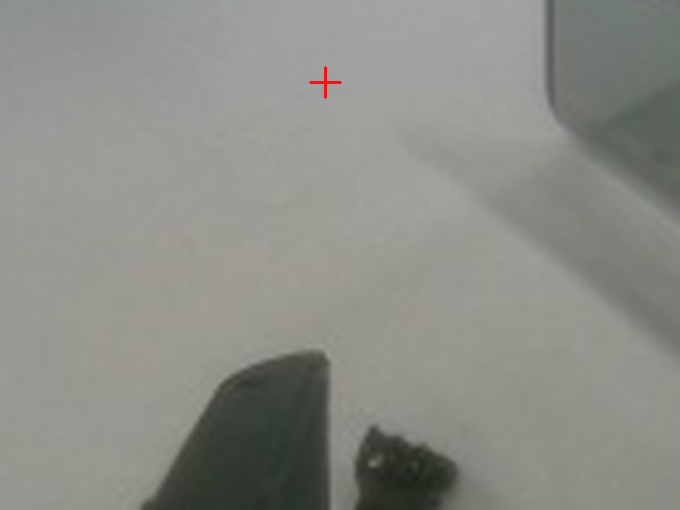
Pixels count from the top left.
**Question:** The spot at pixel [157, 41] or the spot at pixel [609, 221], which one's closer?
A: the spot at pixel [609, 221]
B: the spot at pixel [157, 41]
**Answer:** A

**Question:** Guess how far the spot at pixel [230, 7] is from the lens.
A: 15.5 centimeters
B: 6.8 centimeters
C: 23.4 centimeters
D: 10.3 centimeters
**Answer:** C

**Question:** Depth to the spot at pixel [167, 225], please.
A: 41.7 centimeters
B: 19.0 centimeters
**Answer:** B

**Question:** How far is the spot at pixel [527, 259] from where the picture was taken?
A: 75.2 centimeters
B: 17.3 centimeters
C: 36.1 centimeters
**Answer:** B

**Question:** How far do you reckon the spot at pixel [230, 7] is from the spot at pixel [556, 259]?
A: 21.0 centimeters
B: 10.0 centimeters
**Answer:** B

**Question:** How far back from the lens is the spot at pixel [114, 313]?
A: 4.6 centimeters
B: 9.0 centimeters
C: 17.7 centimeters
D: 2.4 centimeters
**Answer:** C

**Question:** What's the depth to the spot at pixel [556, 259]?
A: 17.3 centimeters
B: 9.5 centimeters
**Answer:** A

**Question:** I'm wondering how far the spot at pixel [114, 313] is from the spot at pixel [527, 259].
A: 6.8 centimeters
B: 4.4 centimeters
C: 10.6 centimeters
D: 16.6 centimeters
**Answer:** A

